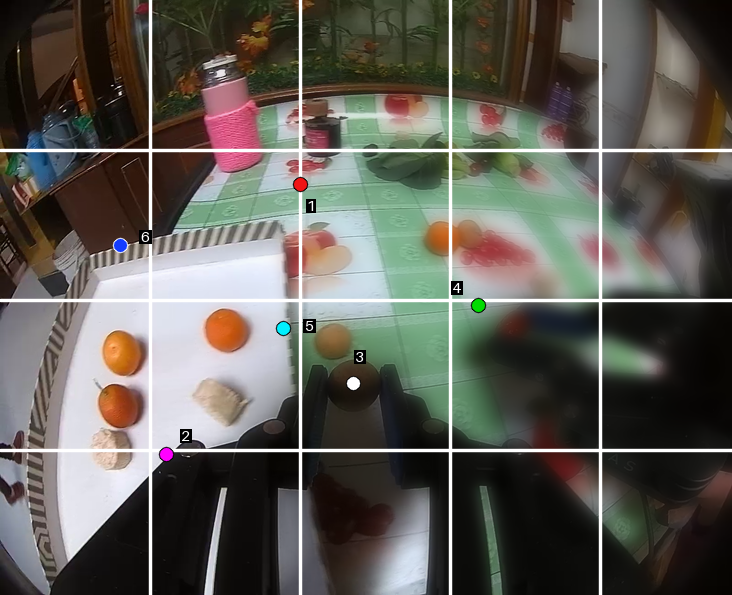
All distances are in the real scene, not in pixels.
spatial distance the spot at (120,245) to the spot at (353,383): 1595 millimetres
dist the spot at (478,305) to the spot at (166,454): 261 millimetres
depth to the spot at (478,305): 219 millimetres
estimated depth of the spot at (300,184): 341 millimetres
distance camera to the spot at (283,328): 201 millimetres
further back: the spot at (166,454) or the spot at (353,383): the spot at (166,454)
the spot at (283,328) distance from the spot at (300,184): 221 millimetres
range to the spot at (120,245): 1087 millimetres
